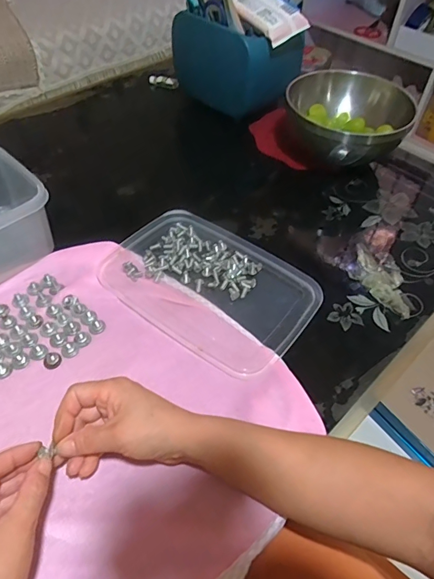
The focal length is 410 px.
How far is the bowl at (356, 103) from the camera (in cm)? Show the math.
Endpoints: (286, 113), (416, 113)
Real size: about 20.4 cm
Size in the image = 416 - 286 = 130 px
Depth = focal length * real size / size in the image = 410 * 20.4 / 130 = 64.3 cm
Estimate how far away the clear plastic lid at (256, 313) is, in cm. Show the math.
Endpoints: (125, 239), (290, 347)
Real size: about 24.1 cm
Size in the image = sqrt((290 - 125)^2 + (347 - 239)^2) = 197 px
Depth = focal length * real size / size in the image = 410 * 24.1 / 197 = 50.2 cm
